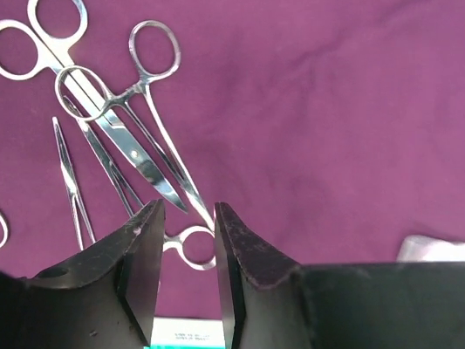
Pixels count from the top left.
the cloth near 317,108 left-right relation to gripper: right
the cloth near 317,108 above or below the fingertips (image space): above
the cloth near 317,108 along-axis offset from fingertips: 6.3 centimetres
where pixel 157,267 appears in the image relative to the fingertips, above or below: below
